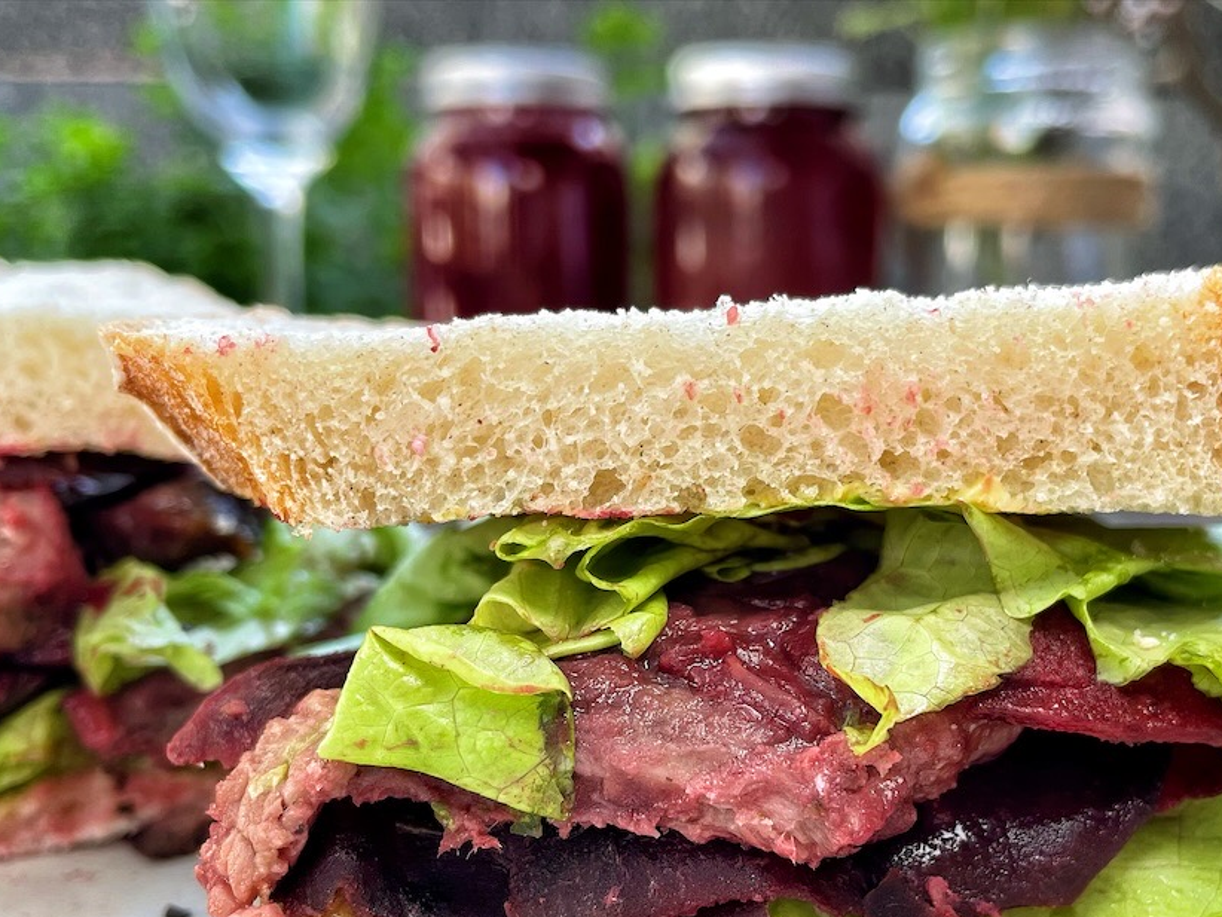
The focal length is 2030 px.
The depth of the glass jar with red contents @ [515, 185] is 766 millimetres.
To fit around the glass jar with red contents @ [515, 185], the fingers should spread 81 millimetres.
The longest visible dimension of the silver metal jar lid @ [760, 75] is 69 millimetres.
The silver metal jar lid @ [760, 75] has a depth from the camera of 745 millimetres.
